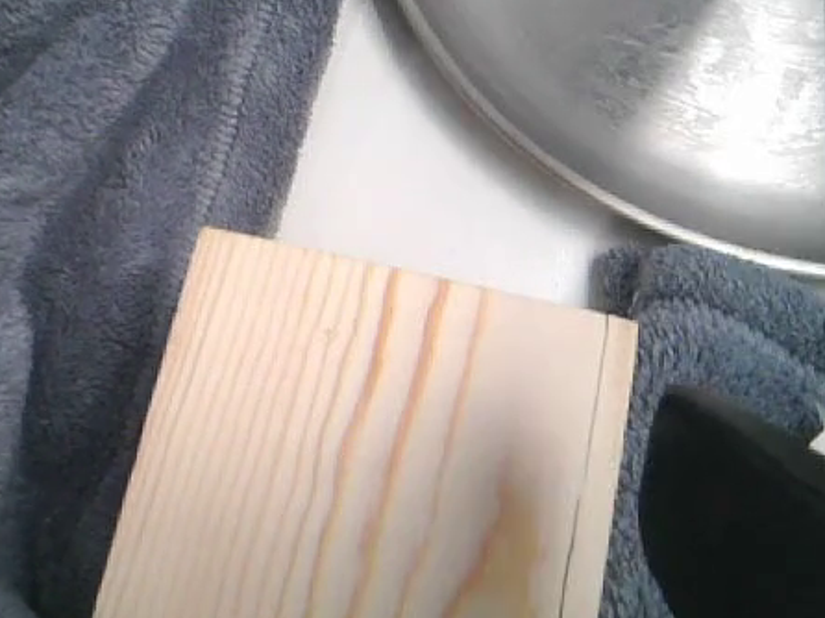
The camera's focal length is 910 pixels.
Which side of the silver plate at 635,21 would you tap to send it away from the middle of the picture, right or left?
Left.

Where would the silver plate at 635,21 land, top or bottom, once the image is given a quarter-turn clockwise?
Bottom.

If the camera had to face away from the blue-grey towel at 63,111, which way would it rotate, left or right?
Right.

